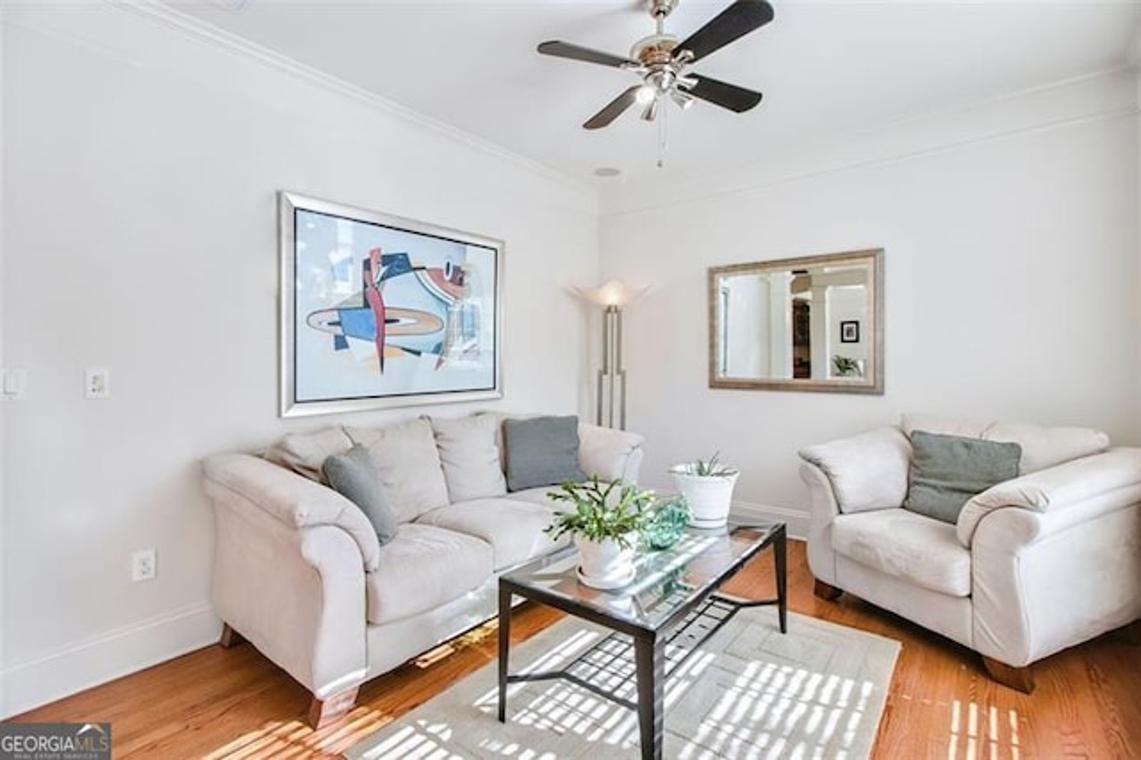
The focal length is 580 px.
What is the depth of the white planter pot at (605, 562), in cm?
181.9
